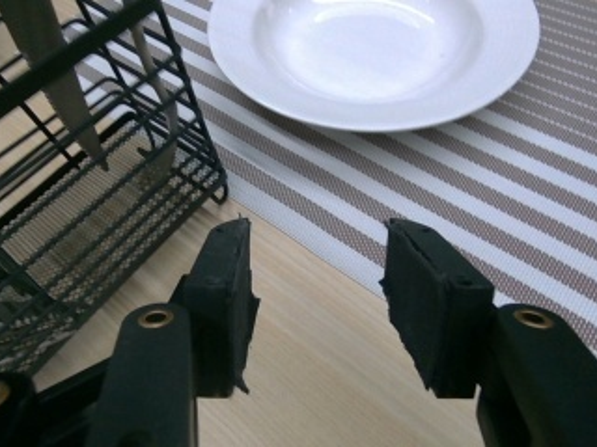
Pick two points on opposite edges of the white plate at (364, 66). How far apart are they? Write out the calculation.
Actual span ≈ 17.9 cm
Opposite edges: (219, 66), (527, 66)
Span in the image = 527 − 219 = 308 px
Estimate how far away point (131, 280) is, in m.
0.219
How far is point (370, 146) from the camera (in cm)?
25.4
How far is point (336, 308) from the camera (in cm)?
20.4
